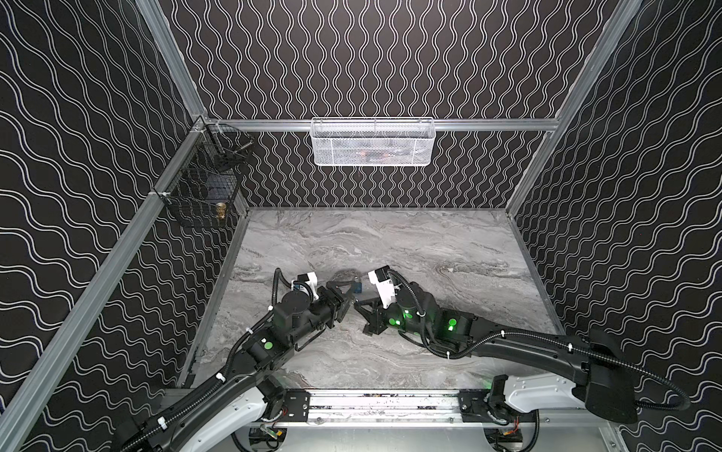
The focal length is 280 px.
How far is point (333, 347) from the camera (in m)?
0.86
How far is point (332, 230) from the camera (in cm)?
114.7
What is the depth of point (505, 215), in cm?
121.3
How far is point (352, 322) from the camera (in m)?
0.91
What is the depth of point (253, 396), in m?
0.63
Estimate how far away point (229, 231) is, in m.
1.16
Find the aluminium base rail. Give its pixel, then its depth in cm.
(332, 407), 77.2 cm
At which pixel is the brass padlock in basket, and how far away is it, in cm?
(220, 206), 81.8 cm
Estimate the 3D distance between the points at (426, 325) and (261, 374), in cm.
33.0
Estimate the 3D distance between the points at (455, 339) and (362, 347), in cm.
39.8
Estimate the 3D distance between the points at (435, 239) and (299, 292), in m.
0.69
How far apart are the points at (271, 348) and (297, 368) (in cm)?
31.4
